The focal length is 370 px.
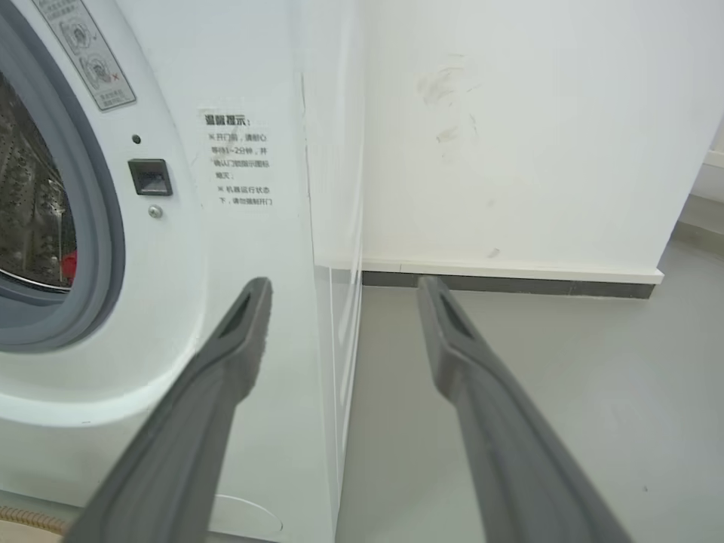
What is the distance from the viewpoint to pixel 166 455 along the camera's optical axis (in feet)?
0.193

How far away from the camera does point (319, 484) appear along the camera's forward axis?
0.357 metres

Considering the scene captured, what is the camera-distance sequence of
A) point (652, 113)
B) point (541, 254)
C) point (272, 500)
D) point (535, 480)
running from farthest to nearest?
point (541, 254)
point (652, 113)
point (272, 500)
point (535, 480)

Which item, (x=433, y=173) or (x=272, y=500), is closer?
(x=272, y=500)

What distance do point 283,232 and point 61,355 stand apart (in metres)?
0.272

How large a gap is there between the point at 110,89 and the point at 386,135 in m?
0.619

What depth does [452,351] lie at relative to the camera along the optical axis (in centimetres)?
8.6

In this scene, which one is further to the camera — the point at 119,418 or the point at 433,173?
the point at 433,173

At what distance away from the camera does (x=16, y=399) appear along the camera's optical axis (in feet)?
1.156

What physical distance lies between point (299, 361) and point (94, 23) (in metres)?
0.227

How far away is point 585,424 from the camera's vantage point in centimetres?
62.5

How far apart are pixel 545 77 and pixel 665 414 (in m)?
0.619

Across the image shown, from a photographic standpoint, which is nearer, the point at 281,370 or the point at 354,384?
the point at 281,370

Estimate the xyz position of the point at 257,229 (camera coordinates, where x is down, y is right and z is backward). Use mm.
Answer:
(-24, -59, -205)

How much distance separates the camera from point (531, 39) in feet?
2.109

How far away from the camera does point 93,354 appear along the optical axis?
31.0 centimetres

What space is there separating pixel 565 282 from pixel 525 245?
139 millimetres

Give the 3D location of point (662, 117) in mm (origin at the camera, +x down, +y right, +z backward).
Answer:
(-281, 546, -685)

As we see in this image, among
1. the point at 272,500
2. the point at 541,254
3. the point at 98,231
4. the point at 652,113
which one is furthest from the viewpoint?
the point at 541,254

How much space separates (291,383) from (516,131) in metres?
0.667

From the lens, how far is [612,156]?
0.728m

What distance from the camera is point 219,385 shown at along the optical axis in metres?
0.072

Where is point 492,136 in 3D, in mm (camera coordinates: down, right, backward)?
(-263, 252, -733)
